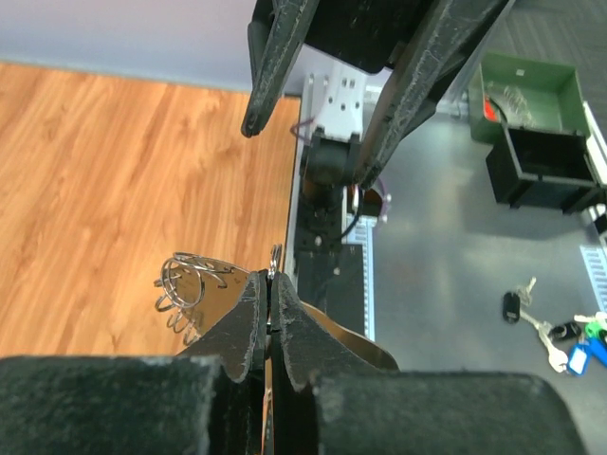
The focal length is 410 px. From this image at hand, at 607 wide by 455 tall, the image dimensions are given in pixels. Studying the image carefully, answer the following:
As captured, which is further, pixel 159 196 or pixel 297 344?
pixel 159 196

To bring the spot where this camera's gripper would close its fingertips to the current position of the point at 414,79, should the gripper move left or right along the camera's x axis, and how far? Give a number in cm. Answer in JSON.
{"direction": "right", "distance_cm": 4.6}

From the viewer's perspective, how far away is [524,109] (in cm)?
84.7

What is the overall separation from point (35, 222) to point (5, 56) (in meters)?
0.478

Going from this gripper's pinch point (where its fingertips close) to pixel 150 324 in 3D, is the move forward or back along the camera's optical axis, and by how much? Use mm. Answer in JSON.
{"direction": "forward", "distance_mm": 374}

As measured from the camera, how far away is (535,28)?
8.677 feet

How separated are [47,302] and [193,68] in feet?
1.759

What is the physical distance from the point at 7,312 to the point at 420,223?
60.9 centimetres

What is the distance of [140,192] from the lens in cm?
63.3

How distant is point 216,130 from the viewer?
2.382 ft

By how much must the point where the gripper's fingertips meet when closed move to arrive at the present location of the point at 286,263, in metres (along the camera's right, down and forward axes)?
(-0.013, 0.034, 0.448)

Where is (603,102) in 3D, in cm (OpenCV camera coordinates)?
(160.7, -67.0, 231.5)

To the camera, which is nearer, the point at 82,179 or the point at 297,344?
the point at 297,344

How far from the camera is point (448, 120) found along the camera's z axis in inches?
32.16

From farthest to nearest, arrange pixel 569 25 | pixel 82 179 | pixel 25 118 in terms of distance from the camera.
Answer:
1. pixel 569 25
2. pixel 25 118
3. pixel 82 179

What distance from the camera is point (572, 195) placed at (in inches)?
26.75

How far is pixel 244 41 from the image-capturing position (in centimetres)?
77.0

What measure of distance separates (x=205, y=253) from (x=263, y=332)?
1.692 ft

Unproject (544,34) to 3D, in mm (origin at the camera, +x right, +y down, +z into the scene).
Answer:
(1475, -1185, 2620)

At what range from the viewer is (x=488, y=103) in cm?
83.6

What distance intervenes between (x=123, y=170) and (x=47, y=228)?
14.8 cm

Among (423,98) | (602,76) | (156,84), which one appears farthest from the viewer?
(602,76)

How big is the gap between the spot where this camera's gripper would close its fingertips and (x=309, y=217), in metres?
0.487

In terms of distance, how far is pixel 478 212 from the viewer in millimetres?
698

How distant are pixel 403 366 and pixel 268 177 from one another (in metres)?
0.354

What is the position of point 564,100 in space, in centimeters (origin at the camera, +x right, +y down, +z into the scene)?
(51.6, -25.1, 84.9)
